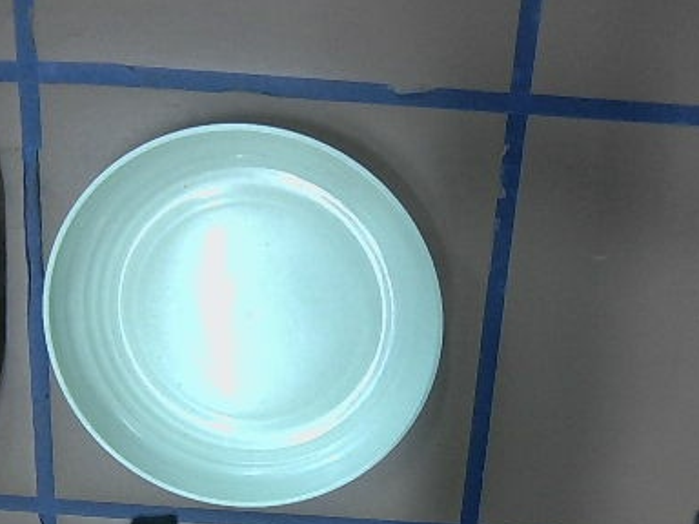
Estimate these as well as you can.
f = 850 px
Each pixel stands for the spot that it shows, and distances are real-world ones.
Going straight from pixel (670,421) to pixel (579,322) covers 8 cm.
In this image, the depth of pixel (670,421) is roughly 45 cm.
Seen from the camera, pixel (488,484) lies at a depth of 46 cm.
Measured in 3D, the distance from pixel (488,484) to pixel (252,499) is 13 cm.
